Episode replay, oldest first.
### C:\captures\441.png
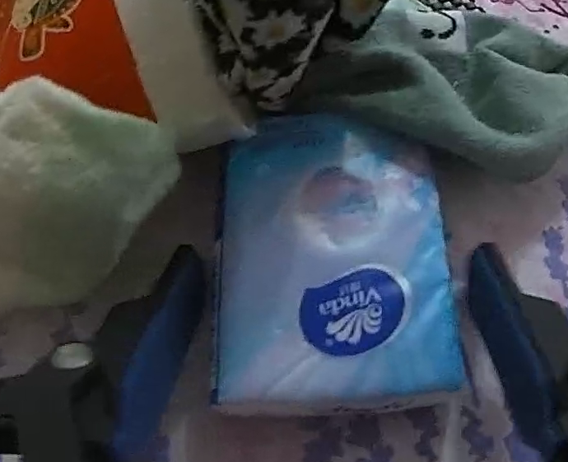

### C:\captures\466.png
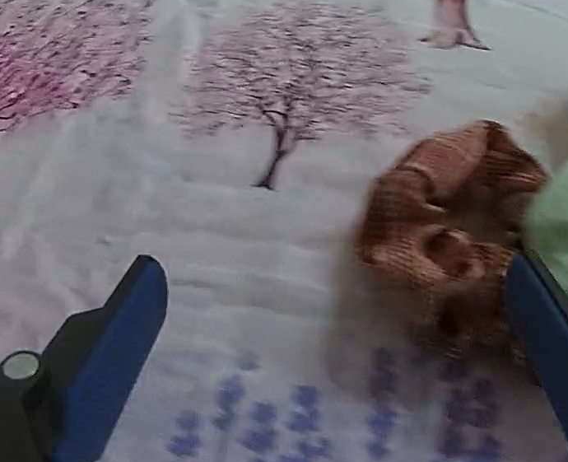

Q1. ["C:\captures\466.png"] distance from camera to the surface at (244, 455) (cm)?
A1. Roughly 14.3 cm

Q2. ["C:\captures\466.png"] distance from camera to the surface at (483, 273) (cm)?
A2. Roughly 14.1 cm

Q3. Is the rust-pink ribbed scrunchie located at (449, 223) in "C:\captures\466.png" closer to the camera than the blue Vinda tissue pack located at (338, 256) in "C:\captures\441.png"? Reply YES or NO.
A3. NO

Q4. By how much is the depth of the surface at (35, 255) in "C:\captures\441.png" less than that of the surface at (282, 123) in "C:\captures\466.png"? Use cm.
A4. 12.2 cm

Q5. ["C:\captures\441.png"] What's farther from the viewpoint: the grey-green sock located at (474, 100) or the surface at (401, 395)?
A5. The grey-green sock located at (474, 100)

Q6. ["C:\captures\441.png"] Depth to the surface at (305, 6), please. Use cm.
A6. Roughly 8.8 cm

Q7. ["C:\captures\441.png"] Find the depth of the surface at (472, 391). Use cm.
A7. Roughly 11.0 cm

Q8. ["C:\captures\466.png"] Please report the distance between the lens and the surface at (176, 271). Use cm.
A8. Roughly 18.3 cm

